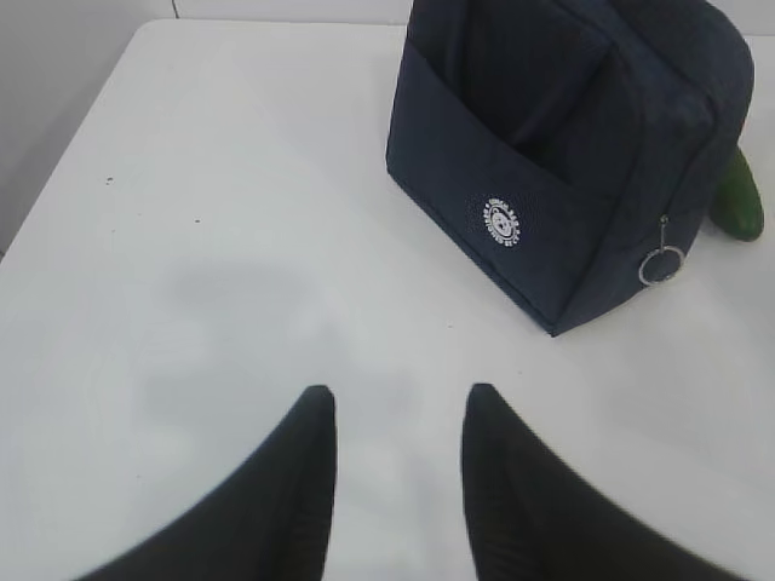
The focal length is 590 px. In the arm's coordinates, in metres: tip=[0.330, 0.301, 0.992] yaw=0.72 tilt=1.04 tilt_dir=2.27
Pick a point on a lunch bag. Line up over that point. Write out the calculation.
Lunch bag: pixel (569, 134)
Going straight down, the gripper lands: below the picture
Error right in the picture ≈ 0.098 m
Error up in the picture ≈ 0.212 m
Picture right, in the arm's axes = (cos(yaw), sin(yaw)) = (cos(0.72), sin(0.72)) = (0.752, 0.659)
Picture up, in the arm's axes = (-sin(yaw), cos(yaw)) = (-0.659, 0.752)
Move = error right × picture right + error up × picture up = 0.098 × (0.752, 0.659) + 0.212 × (-0.659, 0.752) = (-0.066, 0.224) m
New position = tip + move = (0.330, 0.301) + (-0.066, 0.224) = (0.264, 0.525) m
Length of the move = √((-0.066)² + 0.224²) = 0.234 m
Already lined up (within 0.02 m)? 0.234 ≥ 0.02, so no
